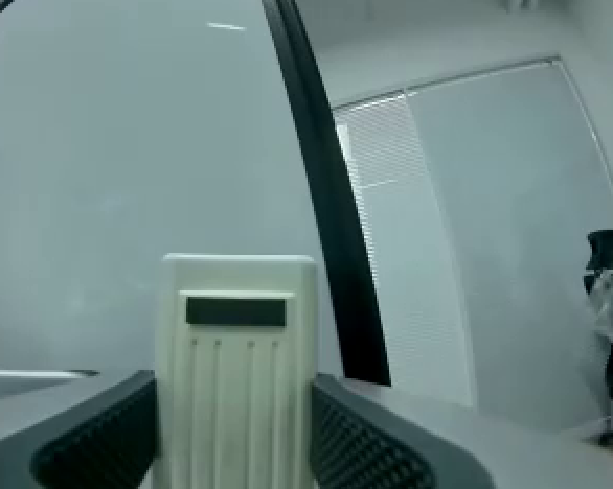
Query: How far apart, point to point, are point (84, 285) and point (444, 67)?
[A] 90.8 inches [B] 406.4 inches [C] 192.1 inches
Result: A
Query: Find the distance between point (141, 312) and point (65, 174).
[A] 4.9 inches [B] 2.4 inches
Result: A
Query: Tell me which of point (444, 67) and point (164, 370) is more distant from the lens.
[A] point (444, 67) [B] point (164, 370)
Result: A
